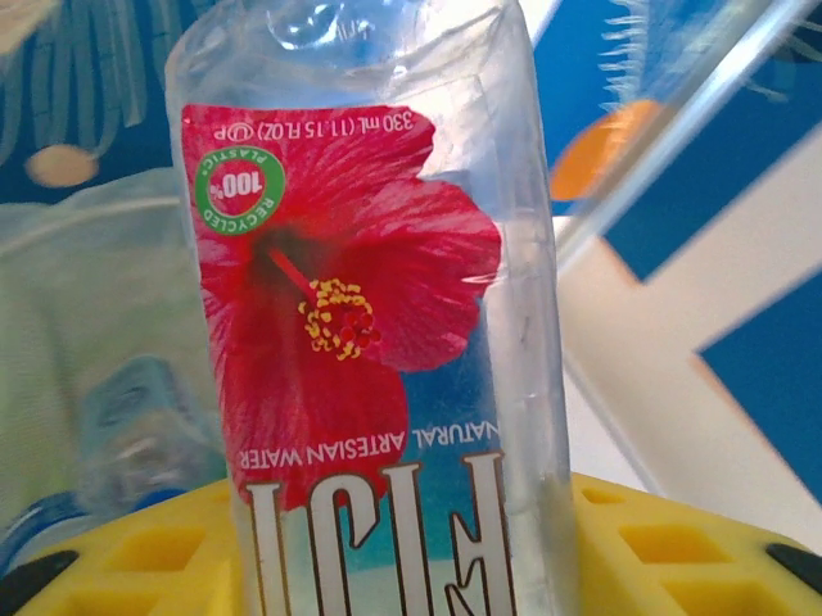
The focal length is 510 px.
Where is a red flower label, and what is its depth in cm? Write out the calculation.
Pixel: (347, 266)
Endpoints: (330, 111), (381, 493)
Apparent size = sqrt((381 - 330)^2 + (493 - 111)^2) = 385 px
Physical size: about 4.7 cm
Distance from the camera = focal length * physical size / apparent size = 510 * 4.7 / 385 = 6.2 cm
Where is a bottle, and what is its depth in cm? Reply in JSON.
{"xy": [357, 137], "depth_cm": 6.4}
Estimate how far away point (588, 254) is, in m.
0.76
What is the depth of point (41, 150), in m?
0.32
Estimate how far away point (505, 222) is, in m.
0.07
